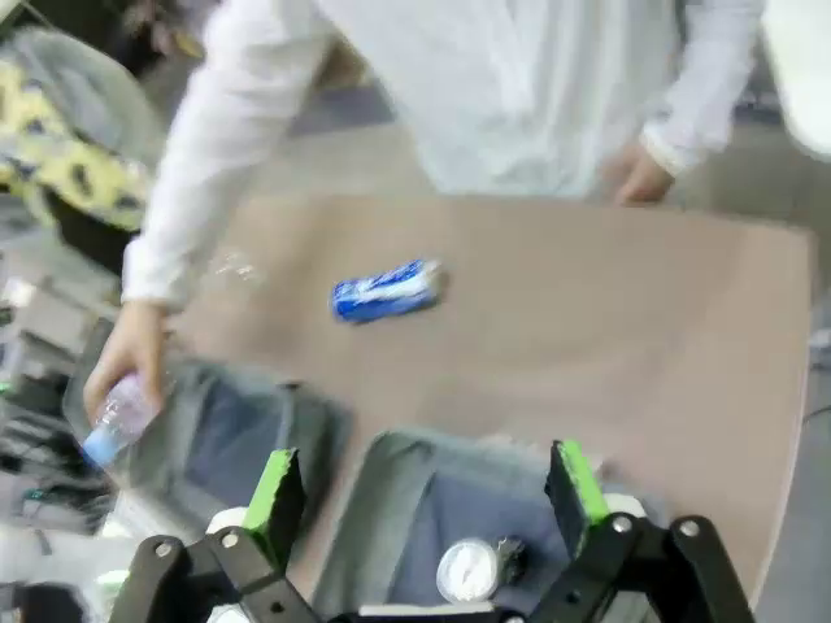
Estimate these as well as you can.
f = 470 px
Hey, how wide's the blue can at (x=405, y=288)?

2.1 inches

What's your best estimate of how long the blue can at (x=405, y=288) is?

5.6 inches

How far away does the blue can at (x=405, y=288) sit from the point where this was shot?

21.2 inches

